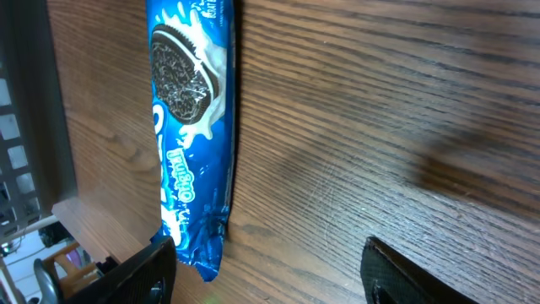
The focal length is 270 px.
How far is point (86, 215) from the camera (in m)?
0.38
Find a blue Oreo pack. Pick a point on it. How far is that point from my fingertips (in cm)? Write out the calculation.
Where the fingertips would meet: pixel (266, 251), depth ≈ 9.5 cm
Blue Oreo pack: pixel (190, 24), depth ≈ 12.3 cm
Forward = object depth - fingertip depth = 12.3 - 9.5 = 2.8 cm
Right of the fingertips ≈ -3.5 cm
Down from the fingertips ≈ -9.2 cm
Straight-line distance = √(forward² + right² + down²) = √(2.8² + (-3.5)² + (-9.2)²) = 10.2 cm
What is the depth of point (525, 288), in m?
0.10
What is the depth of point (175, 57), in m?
0.13
